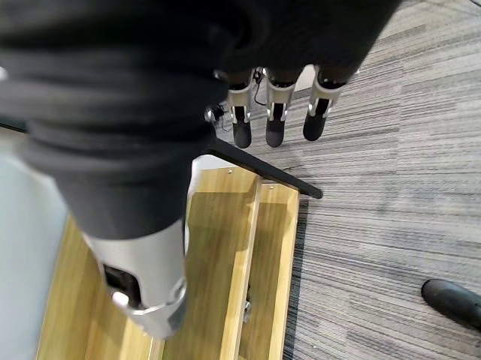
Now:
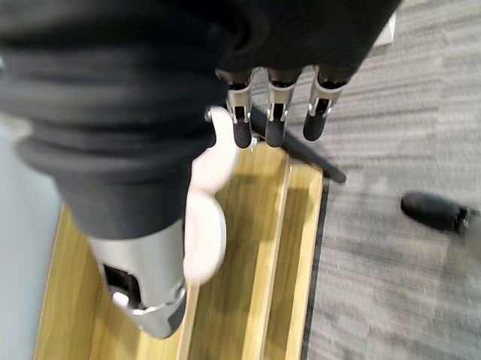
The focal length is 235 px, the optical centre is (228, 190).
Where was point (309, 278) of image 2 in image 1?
[288, 286]
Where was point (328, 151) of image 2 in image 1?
[307, 169]
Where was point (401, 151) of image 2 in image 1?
[369, 168]
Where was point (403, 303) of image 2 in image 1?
[376, 308]
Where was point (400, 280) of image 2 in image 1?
[372, 286]
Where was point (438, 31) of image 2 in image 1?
[397, 62]
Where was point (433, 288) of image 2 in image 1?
[401, 293]
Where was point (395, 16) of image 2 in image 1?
hidden
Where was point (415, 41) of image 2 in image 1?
[378, 71]
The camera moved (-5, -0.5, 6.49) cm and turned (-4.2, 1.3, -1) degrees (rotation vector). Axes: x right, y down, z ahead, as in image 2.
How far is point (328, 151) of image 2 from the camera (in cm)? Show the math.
In image 1: (307, 169)
Lens distortion: small
Without the rotation = (307, 169) rotated by (4.2, -1.3, 1) degrees = (302, 153)
Shift in x = 302 - 328 = -26 px
Pixels from centre = 302 - 228 = 74 px
Depth = (focal length * move right - pixels from centre * move ahead) / shift = (235 * (-5) - 74 * 6.49) / (-26) = (-1175 - 480.26) / (-26) = -1655.26 / (-26) = 63.7 cm
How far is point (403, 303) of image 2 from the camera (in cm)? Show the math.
In image 1: (376, 308)
Lens distortion: small
Without the rotation = (376, 308) rotated by (4.2, -1.3, 1) degrees = (362, 288)
Shift in x = 362 - 403 = -41 px
Pixels from centre = 362 - 228 = 134 px
Depth = (focal length * move right - pixels from centre * move ahead) / shift = (235 * (-5) - 134 * 6.49) / (-41) = (-1175 - 869.66) / (-41) = -2044.66 / (-41) = 49.9 cm
